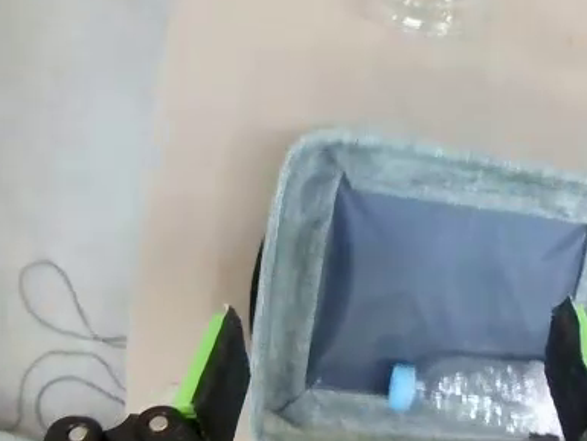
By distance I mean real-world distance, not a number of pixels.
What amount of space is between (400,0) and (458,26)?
0.050m

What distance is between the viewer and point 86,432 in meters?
0.100

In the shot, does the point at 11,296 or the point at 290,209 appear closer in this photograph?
the point at 290,209

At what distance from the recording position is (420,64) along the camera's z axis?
40.5 centimetres

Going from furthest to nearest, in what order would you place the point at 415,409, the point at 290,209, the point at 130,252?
the point at 130,252 > the point at 415,409 > the point at 290,209

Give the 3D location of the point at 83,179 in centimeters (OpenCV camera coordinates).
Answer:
(-52.2, -9.4, 130.4)

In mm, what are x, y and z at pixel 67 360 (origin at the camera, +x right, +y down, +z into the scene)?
(-597, 371, 1350)

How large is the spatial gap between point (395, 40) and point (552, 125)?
14.4 centimetres

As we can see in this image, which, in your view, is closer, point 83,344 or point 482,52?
point 482,52

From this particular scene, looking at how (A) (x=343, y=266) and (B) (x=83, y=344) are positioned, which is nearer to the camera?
(A) (x=343, y=266)

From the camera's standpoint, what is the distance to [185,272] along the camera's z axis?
42.7 cm

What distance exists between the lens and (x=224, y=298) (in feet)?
1.402

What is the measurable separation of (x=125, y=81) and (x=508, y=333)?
1.125 m

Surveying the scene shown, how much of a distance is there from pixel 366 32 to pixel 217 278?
0.221m

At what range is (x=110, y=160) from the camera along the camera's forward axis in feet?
4.257

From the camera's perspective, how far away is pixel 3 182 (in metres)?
1.315

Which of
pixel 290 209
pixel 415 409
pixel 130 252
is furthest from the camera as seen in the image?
pixel 130 252

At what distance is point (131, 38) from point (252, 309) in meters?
1.054

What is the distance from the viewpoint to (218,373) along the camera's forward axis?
12.4 centimetres

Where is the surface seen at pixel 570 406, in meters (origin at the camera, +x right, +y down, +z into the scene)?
(0.062, 0.044, 0.111)

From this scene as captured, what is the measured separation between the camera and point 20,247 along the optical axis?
1.326 meters

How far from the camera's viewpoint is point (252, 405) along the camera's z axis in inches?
14.02

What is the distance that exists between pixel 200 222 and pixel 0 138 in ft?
3.761
